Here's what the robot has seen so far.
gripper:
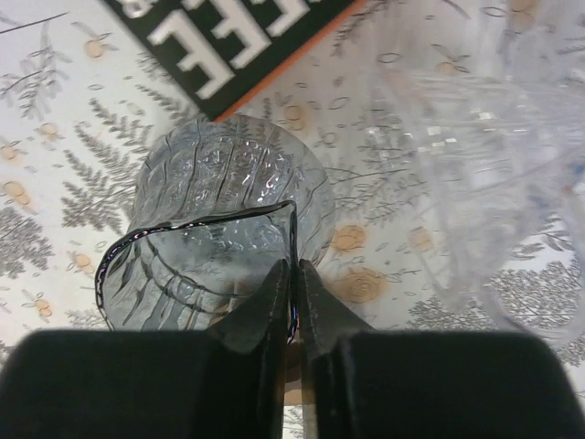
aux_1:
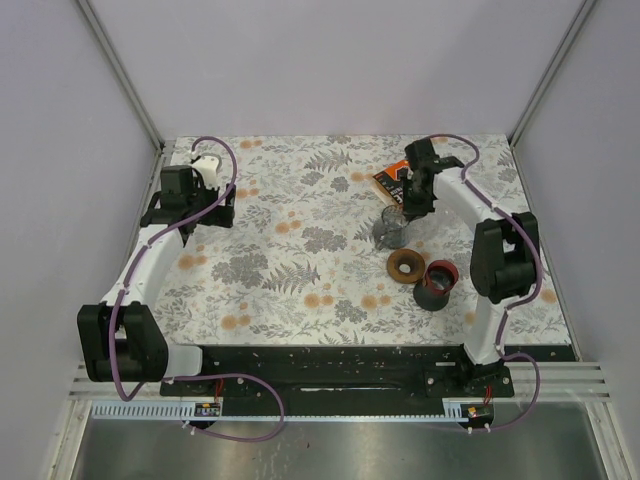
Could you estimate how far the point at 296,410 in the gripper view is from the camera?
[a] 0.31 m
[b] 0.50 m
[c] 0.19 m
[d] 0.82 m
a
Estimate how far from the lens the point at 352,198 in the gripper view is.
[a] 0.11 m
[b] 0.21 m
b
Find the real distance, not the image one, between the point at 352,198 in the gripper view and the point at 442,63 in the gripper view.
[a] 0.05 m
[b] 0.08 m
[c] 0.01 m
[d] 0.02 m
b
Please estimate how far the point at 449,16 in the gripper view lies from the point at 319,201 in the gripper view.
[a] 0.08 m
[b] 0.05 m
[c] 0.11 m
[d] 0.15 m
c
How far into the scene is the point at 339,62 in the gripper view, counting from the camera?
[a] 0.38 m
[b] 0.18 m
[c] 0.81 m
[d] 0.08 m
b
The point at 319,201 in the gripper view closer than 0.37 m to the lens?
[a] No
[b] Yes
b
